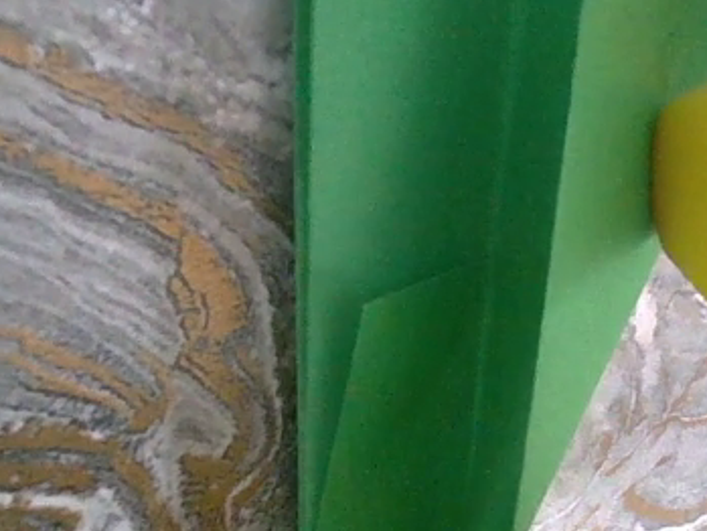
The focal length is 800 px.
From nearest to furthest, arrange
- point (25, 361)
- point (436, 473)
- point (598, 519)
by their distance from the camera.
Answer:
point (25, 361) < point (436, 473) < point (598, 519)

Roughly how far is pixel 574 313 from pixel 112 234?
4.9 centimetres

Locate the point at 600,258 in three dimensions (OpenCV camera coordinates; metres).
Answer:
(0.028, -0.001, 0.087)

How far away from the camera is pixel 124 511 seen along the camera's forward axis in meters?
0.07

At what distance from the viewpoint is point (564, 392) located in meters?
0.09

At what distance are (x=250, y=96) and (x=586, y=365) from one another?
51 mm

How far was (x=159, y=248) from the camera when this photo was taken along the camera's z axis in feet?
0.23

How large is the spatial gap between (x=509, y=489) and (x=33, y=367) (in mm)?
52

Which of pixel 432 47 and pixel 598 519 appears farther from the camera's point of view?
pixel 598 519

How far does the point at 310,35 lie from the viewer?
7.2 cm

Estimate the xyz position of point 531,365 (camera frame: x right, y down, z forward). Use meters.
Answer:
(0.020, 0.011, 0.086)

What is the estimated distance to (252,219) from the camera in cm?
7.4

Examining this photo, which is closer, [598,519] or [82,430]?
[82,430]

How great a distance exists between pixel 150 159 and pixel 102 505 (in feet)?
0.10

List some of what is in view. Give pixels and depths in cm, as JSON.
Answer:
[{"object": "green paper", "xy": [462, 134], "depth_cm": 8.0}]

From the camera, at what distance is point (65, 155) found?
0.06 meters

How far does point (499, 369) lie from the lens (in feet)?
0.28

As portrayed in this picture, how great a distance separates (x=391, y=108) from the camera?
7.6cm
